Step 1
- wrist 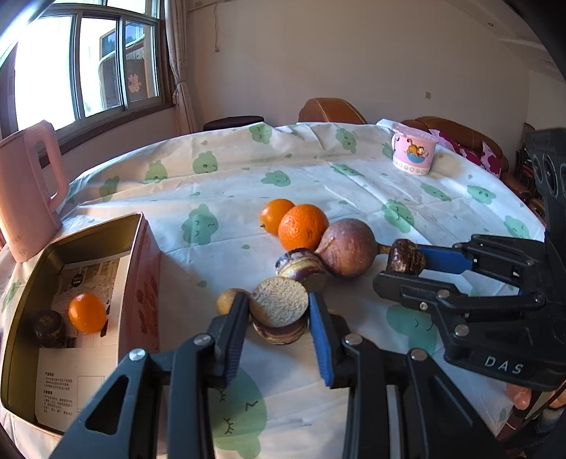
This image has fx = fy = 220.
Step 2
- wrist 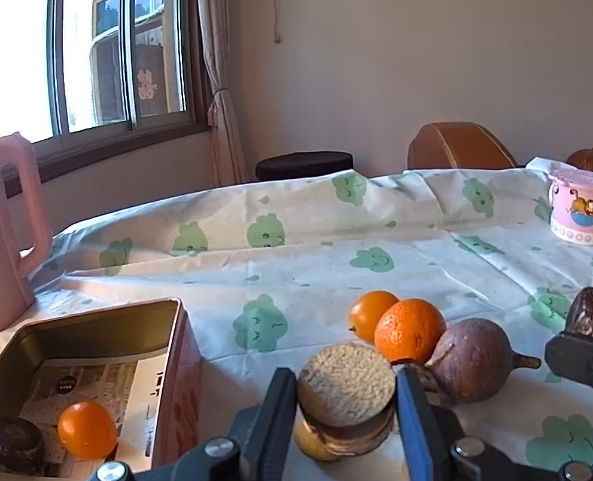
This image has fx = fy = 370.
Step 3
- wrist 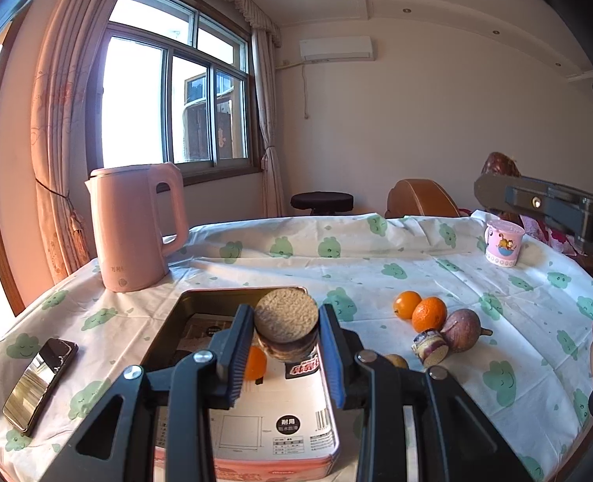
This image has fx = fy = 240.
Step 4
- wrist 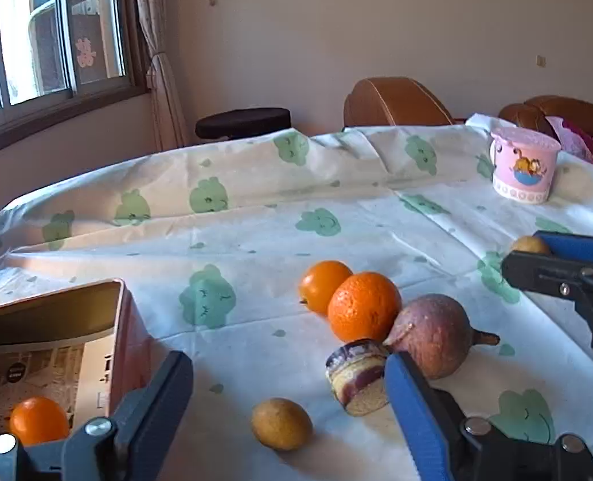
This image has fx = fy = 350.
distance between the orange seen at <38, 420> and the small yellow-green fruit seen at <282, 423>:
13 cm
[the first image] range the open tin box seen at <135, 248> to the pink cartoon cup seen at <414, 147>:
46 cm
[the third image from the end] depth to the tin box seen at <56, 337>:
24 cm
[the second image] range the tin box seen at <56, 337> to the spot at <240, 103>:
249 cm
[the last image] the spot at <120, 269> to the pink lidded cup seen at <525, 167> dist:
47 cm
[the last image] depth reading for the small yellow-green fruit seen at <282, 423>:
14 cm
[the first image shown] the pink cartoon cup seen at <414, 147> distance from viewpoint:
35 cm
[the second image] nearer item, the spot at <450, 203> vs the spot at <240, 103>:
the spot at <450, 203>
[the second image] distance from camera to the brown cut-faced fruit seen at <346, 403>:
11 cm
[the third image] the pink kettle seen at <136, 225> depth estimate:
33 cm
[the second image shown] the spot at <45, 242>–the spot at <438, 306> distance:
43 cm
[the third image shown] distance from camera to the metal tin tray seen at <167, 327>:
21 cm
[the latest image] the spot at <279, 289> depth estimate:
26 cm
